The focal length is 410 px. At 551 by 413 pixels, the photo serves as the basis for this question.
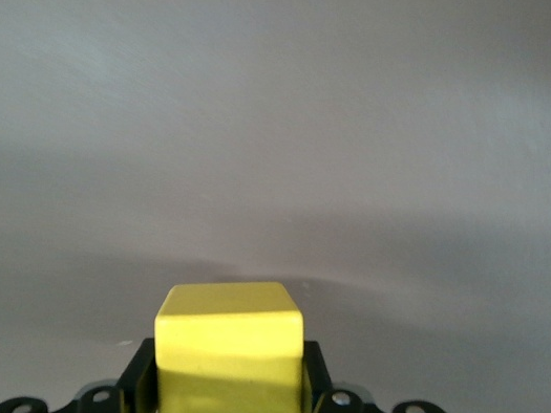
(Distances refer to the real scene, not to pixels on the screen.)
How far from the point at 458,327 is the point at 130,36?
232mm

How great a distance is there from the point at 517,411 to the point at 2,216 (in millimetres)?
309

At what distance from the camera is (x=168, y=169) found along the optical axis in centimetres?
21.3

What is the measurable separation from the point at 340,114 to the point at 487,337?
0.477 feet

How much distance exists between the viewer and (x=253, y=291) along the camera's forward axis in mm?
171

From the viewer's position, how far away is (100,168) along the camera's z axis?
0.700ft

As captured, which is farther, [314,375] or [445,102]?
[445,102]

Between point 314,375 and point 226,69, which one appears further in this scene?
point 226,69

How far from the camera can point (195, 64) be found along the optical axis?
20.5 centimetres

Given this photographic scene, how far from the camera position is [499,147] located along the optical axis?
0.209 meters

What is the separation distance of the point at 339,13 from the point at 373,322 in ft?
0.530

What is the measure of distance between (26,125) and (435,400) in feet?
0.889

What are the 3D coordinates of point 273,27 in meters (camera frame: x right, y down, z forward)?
(-0.001, -0.089, 0.202)

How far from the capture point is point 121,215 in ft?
0.711

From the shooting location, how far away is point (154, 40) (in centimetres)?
20.4

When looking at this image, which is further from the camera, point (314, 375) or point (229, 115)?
point (229, 115)

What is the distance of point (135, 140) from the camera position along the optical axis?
0.692 feet

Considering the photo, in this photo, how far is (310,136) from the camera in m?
0.210

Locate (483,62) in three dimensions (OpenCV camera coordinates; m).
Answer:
(0.102, -0.071, 0.204)

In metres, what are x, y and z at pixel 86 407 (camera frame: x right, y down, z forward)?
(-0.052, 0.055, 0.107)

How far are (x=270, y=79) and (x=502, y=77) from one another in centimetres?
11.5
